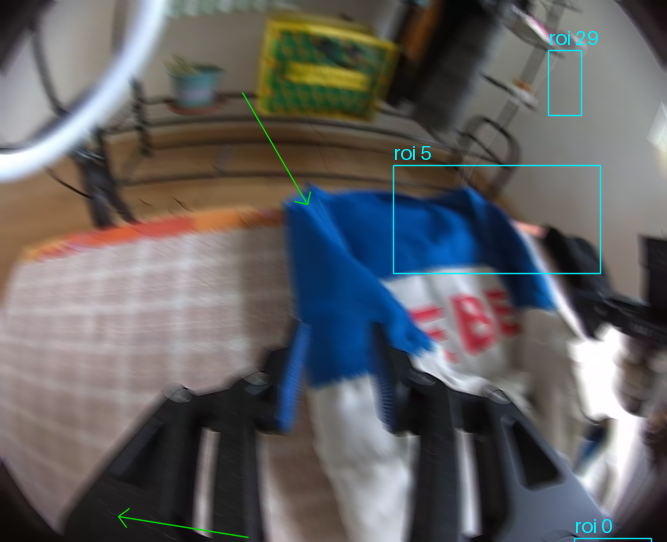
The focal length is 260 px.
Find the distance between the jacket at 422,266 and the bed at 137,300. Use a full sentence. Measured in 3D, the distance from the jacket at 422,266 to the bed at 137,300 is 24.9 centimetres.
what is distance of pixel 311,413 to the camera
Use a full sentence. Along the camera's viewing axis, pixel 311,413 is 14.5 centimetres out.
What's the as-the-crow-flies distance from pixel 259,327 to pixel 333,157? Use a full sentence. The segment joining pixel 259,327 and pixel 333,157 has a length of 83.6 centimetres.
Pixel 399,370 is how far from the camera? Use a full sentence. The distance from the camera to pixel 399,370 is 8.7 centimetres.
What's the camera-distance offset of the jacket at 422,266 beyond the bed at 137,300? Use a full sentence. The extra depth of the jacket at 422,266 over the bed at 137,300 is 6.4 centimetres.
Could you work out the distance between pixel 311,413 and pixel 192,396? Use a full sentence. A straight line from pixel 311,413 to pixel 192,396 would be 9.5 centimetres long.
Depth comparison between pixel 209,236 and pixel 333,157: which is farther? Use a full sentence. Between pixel 209,236 and pixel 333,157, the more distant from the lens is pixel 333,157.
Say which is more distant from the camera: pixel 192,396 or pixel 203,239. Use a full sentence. Of pixel 192,396 and pixel 203,239, the camera is farther from pixel 203,239.
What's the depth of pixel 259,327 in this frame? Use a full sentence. Pixel 259,327 is at a depth of 17.5 centimetres.
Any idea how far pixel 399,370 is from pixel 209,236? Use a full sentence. Pixel 399,370 and pixel 209,236 are 19.8 centimetres apart.
